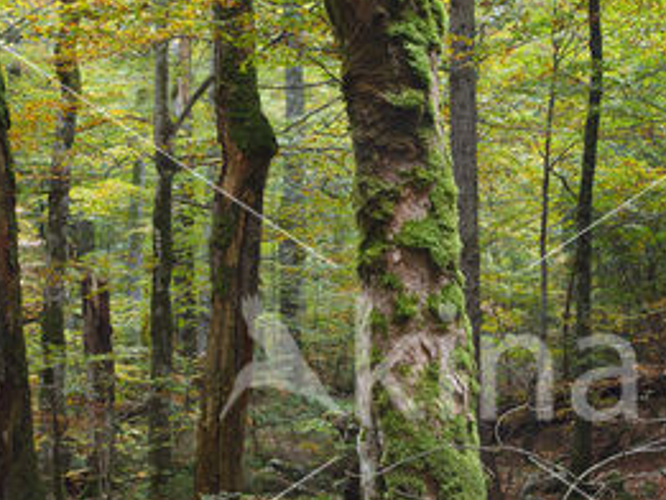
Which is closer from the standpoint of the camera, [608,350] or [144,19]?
[144,19]

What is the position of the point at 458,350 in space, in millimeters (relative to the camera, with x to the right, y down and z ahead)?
(493, 396, 3488)

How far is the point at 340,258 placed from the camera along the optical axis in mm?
13160

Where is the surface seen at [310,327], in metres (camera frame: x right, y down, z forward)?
(-0.40, 1.48, 16.99)

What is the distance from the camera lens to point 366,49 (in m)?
3.68

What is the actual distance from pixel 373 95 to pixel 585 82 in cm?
741

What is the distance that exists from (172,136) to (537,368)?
5.95 metres

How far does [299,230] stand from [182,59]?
3.22 meters

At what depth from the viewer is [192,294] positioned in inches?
621

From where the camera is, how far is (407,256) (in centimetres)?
349

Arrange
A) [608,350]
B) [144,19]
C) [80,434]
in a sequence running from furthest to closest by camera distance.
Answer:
[80,434] > [608,350] > [144,19]

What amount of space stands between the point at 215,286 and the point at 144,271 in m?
7.64

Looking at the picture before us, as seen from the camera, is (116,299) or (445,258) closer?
(445,258)

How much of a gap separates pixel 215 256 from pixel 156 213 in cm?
242

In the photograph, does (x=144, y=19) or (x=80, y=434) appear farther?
(x=80, y=434)

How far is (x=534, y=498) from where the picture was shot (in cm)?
959

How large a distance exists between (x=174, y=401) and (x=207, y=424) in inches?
180

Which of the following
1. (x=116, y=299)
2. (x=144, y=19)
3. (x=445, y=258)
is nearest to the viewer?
(x=445, y=258)

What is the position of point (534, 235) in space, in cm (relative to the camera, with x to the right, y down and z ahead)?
(345, -23, 1523)

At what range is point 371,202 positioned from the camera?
11.7 feet

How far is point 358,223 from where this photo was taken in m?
3.61

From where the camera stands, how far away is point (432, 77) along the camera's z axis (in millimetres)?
3732

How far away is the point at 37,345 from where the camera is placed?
43.1 ft
